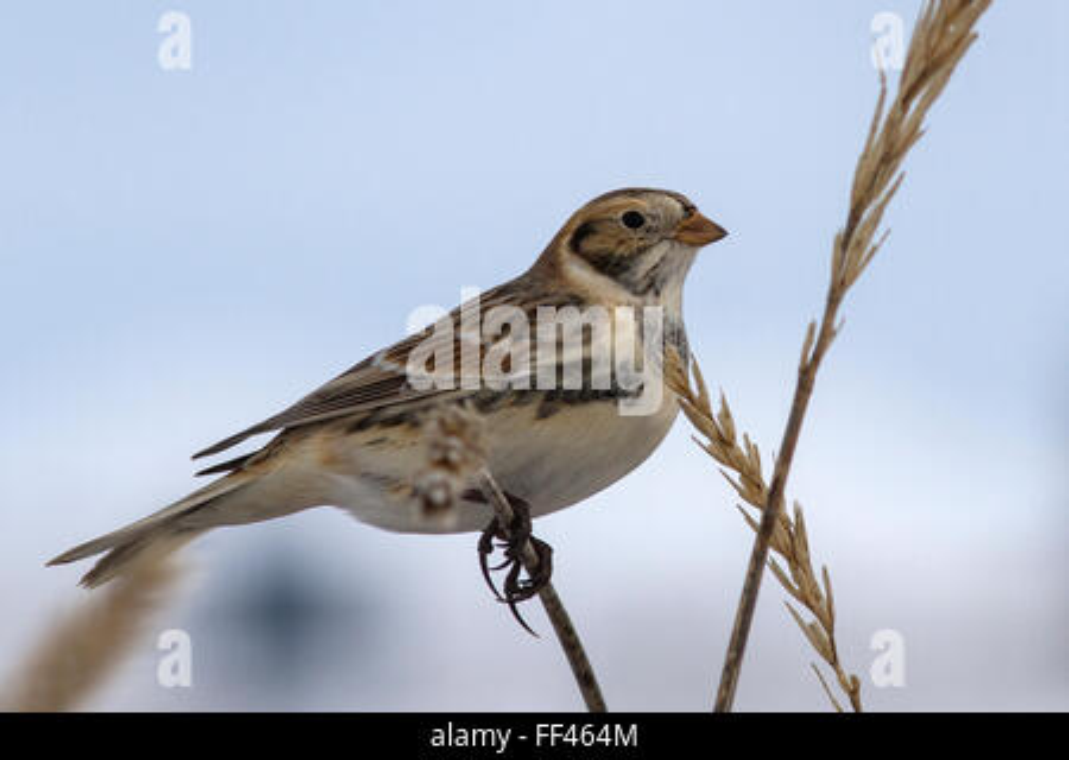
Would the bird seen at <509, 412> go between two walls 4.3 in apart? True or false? true
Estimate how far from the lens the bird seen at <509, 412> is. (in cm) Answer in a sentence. The range from the camera to the bird seen at <509, 412> is 37 cm.
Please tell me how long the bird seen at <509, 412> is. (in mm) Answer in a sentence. Taking its longest dimension, the bird seen at <509, 412> measures about 152 mm.
